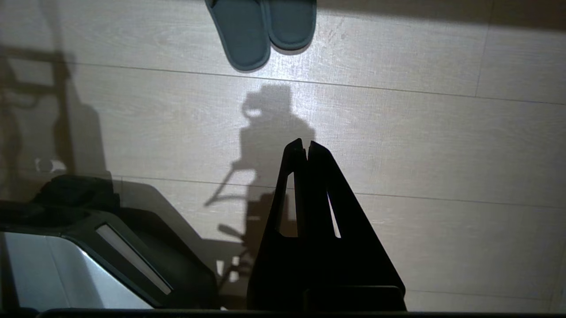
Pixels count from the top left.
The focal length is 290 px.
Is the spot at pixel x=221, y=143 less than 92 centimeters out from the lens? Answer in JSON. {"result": true}
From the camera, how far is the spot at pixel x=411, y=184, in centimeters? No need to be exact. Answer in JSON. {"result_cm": 55}
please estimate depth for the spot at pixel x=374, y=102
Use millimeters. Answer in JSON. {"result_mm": 519}
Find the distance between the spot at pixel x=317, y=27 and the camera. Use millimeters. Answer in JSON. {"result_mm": 494}
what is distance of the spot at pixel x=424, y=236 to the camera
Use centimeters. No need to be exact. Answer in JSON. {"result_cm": 57}
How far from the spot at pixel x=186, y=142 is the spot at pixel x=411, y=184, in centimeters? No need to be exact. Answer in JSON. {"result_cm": 43}
